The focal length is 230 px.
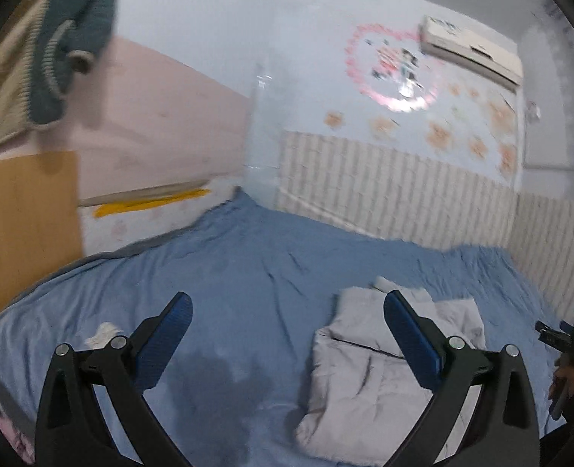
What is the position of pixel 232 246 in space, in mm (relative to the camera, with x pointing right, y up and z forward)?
(-240, -56, 1026)

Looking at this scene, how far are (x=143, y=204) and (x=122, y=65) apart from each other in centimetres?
54.1

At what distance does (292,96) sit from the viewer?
1439mm

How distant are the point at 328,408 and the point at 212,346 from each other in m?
0.30

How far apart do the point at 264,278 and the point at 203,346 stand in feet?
1.28

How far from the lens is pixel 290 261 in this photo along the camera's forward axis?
3.223 ft

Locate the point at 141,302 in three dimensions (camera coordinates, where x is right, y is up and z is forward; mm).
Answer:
(-392, -189, 527)

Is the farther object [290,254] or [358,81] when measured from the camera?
[358,81]

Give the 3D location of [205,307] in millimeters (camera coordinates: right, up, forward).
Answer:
(-221, -201, 591)

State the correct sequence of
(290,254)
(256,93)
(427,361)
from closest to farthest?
(427,361)
(290,254)
(256,93)

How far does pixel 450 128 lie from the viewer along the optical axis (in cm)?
119.4

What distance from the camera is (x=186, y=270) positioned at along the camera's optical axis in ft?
2.46

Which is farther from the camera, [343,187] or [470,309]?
[343,187]

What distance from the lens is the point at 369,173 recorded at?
1.45 metres

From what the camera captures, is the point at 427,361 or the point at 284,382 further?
the point at 284,382

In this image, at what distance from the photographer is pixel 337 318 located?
580 millimetres

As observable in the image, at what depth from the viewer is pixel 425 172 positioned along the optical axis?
1.33 metres

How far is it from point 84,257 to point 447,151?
197.7 centimetres

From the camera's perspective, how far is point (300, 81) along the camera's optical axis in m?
1.39

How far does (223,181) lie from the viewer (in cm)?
137.0

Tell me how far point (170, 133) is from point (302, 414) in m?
1.03

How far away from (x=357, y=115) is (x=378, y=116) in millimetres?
141

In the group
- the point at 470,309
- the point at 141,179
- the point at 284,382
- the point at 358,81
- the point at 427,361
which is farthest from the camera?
the point at 358,81
